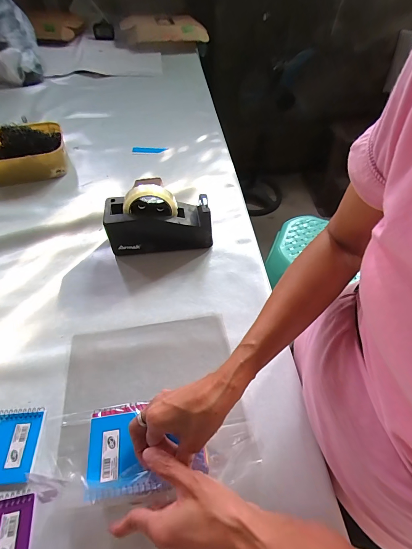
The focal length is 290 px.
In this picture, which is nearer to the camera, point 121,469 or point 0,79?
point 121,469

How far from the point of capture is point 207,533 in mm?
225

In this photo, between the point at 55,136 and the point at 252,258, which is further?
the point at 55,136

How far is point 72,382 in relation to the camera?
1.414 ft

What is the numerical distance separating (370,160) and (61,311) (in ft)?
1.646

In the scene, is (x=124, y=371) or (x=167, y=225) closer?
(x=124, y=371)

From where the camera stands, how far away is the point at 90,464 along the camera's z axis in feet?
1.068

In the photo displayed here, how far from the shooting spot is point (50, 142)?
731 millimetres

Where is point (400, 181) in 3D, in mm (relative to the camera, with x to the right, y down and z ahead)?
(131, -63, 194)

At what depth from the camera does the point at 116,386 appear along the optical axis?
43.0 cm

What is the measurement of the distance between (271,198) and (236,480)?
193.1 cm

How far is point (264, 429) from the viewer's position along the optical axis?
0.403m

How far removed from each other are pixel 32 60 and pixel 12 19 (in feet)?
0.444

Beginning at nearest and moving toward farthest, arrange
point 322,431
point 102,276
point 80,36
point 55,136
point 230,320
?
point 322,431 < point 230,320 < point 102,276 < point 55,136 < point 80,36

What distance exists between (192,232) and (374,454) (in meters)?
0.429

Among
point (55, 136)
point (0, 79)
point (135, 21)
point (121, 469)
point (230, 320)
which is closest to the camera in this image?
point (121, 469)

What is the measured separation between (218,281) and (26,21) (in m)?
1.338

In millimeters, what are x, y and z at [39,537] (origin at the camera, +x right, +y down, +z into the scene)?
(-188, 297, 324)

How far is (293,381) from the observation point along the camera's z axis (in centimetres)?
43.6

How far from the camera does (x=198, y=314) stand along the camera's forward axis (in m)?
0.509

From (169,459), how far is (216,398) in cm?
7.5

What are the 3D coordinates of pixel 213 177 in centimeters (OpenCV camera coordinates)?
(2.1, -25.6, 76.0)

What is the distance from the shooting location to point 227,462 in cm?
37.5
